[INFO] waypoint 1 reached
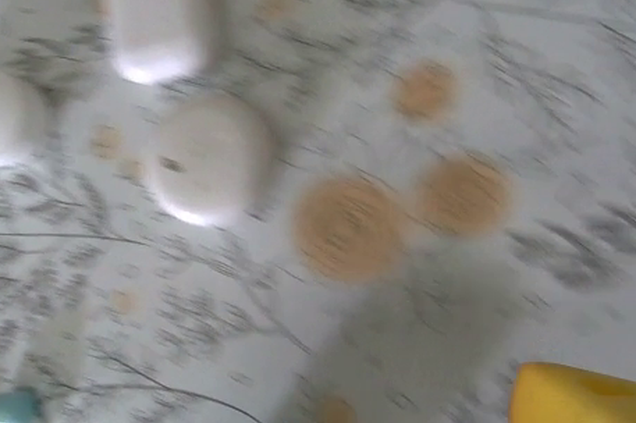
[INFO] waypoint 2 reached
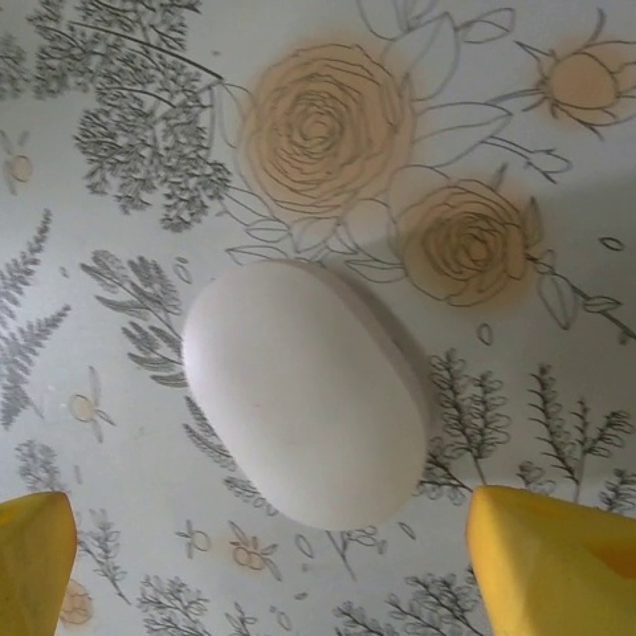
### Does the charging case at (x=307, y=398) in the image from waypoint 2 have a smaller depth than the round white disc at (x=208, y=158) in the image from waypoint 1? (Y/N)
Y

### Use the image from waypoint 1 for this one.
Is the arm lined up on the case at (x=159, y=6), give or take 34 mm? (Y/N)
N

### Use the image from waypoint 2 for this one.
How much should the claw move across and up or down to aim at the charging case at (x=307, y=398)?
Right 8 mm, up 8 mm

